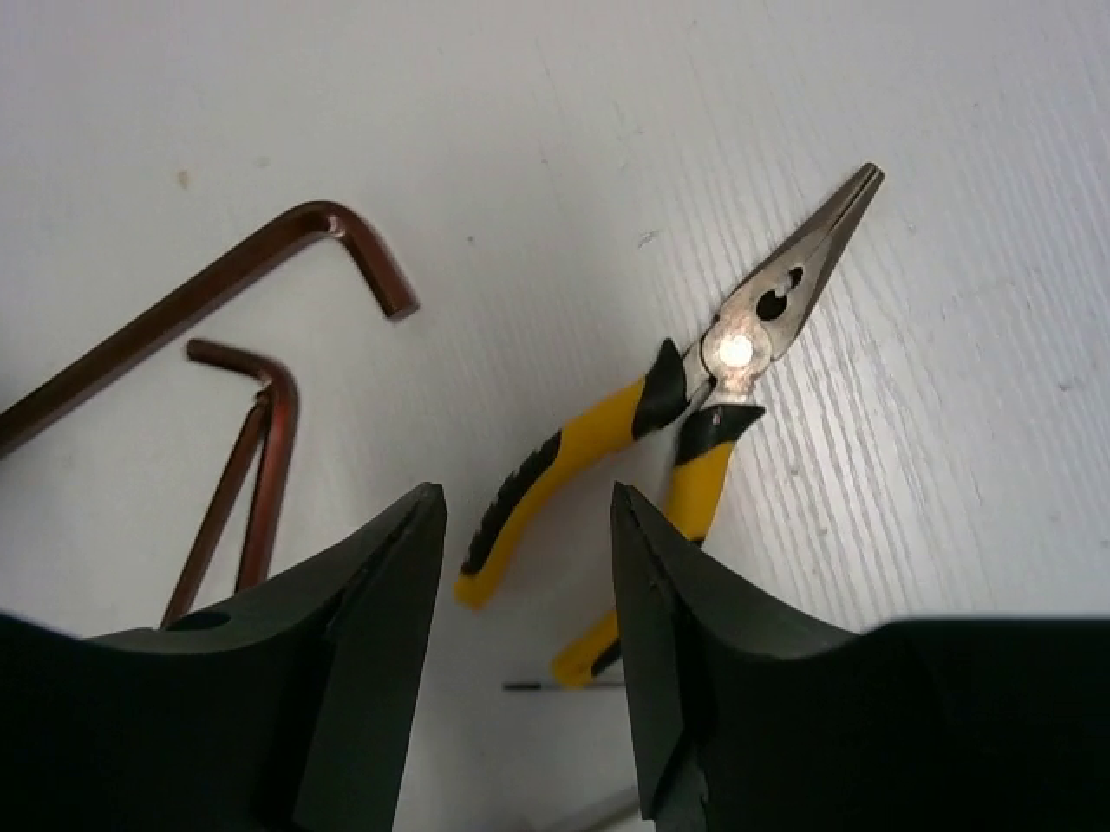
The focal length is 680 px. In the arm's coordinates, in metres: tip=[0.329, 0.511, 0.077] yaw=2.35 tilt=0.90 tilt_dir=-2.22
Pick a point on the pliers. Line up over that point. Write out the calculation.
Pliers: at (706, 380)
Where the gripper would land: (556, 487)
Offset right in the picture ≈ 0.040 m
Offset up in the picture ≈ 0.029 m
Picture right, in the arm's axes = (cos(yaw), sin(yaw)) = (cos(2.35), sin(2.35)) = (-0.703, 0.711)
Picture up, in the arm's axes = (-sin(yaw), cos(yaw)) = (-0.711, -0.703)
Move = offset right · picture right + offset up · picture up = 0.040 · (-0.703, 0.711) + 0.029 · (-0.711, -0.703) = (-0.049, 0.008) m
New position = tip + move = (0.329, 0.511) + (-0.049, 0.008) = (0.280, 0.519) m
Length of the move = √((-0.049)² + 0.008²) = 0.050 m
Lined up to begin with (within 0.02 m)? 0.050 ≥ 0.02, so no
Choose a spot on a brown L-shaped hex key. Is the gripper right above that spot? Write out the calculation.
Brown L-shaped hex key: at (306, 224)
Where the gripper would land: (556, 487)
Offset right in the picture ≈ -0.079 m
Offset up in the picture ≈ 0.077 m
Picture right, in the arm's axes = (cos(yaw), sin(yaw)) = (cos(2.35), sin(2.35)) = (-0.703, 0.711)
Picture up, in the arm's axes = (-sin(yaw), cos(yaw)) = (-0.711, -0.703)
Move = offset right · picture right + offset up · picture up = -0.079 · (-0.703, 0.711) + 0.077 · (-0.711, -0.703) = (0.001, -0.110) m
New position = tip + move = (0.329, 0.511) + (0.001, -0.110) = (0.330, 0.401) m
Length of the move = √(0.001² + (-0.110)²) = 0.110 m
Lined up (within 0.02 m)? 0.110 ≥ 0.02, so no
